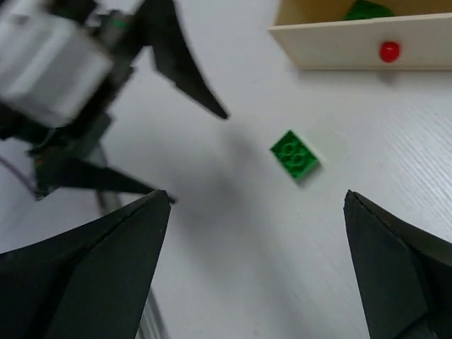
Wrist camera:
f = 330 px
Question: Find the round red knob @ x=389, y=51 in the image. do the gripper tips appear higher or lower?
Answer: In the image, the gripper tips appear lower than the round red knob @ x=389, y=51.

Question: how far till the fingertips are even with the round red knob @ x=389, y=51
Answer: Along where the gripper points, the separation between its tips and the round red knob @ x=389, y=51 is 0.184 m.

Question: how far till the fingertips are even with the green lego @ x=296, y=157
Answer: Along where the gripper points, the separation between its tips and the green lego @ x=296, y=157 is 0.137 m.

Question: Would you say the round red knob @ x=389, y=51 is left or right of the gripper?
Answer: Relative to the end effector, the round red knob @ x=389, y=51 falls on the right.

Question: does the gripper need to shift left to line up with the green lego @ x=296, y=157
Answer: No

